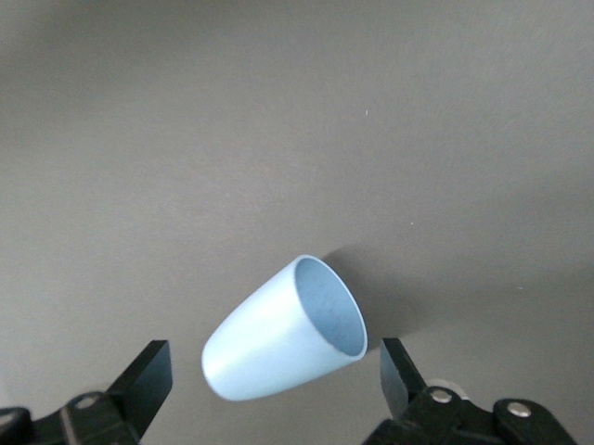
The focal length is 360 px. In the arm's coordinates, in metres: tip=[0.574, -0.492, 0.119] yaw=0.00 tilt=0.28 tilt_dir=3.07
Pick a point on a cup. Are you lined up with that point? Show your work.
Cup: at (278, 344)
Where the gripper would land: (299, 334)
Offset right in the image ≈ -0.013 m
Offset up in the image ≈ -0.008 m
Image right, in the arm's axes = (cos(yaw), sin(yaw)) = (cos(0.00), sin(0.00)) = (1.000, 0.000)
Image up, in the arm's axes = (-sin(yaw), cos(yaw)) = (0.000, 1.000)
Move = offset right × image right + offset up × image up = -0.013 × (1.000, 0.000) + (-0.008) × (0.000, 1.000) = (-0.013, -0.008) m
Goal = tip + move = (0.574, -0.492) + (-0.013, -0.008) = (0.561, -0.500) m
Length of the move = √((-0.013)² + (-0.008)²) = 0.015 m
Lined up (within 0.02 m)? 0.015 < 0.02, so yes
